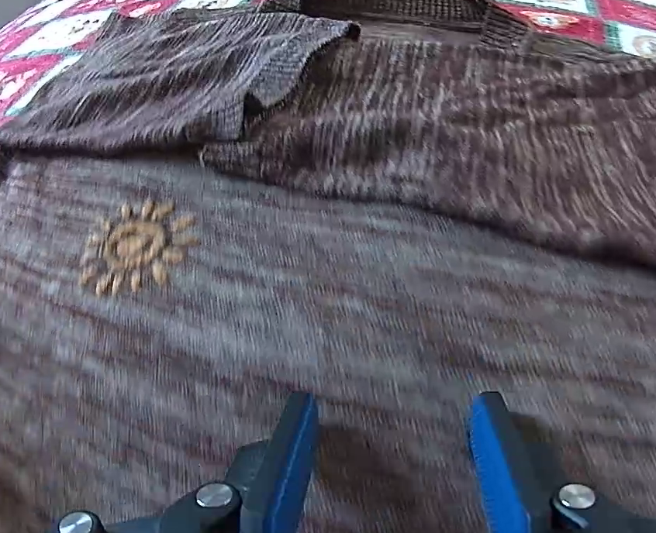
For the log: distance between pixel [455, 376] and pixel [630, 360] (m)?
0.052
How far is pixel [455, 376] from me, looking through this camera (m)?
0.124
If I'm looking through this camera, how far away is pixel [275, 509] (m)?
0.071
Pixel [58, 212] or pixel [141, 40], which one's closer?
pixel [58, 212]
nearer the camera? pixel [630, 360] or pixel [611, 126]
pixel [630, 360]
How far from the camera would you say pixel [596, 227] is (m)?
0.148
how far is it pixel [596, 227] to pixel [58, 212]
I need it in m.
0.235
